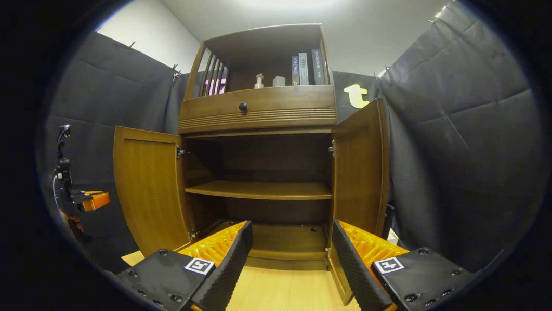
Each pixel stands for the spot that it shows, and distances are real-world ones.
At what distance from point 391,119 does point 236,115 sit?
43.82 inches

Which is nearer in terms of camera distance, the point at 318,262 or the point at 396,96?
the point at 318,262

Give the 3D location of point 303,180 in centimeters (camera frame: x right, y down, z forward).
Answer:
(13.1, 13.4, 77.8)

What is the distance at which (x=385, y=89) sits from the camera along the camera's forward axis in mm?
1050

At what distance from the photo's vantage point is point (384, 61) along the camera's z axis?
116.3cm

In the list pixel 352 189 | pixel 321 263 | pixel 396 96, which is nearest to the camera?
pixel 352 189

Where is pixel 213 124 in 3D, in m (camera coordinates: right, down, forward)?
(-0.206, -0.112, 0.512)

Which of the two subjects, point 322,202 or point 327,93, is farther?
point 322,202

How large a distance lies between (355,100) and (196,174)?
1.271 meters

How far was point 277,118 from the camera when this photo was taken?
1.575 feet

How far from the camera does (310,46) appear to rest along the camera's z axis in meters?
0.664

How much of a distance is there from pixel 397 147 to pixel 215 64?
1.301 metres

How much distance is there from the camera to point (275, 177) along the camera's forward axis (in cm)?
82.3

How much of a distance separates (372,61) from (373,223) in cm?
175.8

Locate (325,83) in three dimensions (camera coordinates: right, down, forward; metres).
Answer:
(0.181, -0.311, 0.562)

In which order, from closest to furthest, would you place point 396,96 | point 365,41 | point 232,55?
1. point 232,55
2. point 396,96
3. point 365,41

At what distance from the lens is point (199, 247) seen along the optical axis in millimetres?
93

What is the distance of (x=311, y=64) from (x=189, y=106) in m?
0.537

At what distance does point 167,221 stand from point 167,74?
1.312m

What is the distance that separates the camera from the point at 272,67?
84.2 centimetres

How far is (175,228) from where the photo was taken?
0.470 metres

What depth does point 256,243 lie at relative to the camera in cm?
60.8

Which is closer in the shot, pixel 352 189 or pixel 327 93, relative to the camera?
pixel 352 189
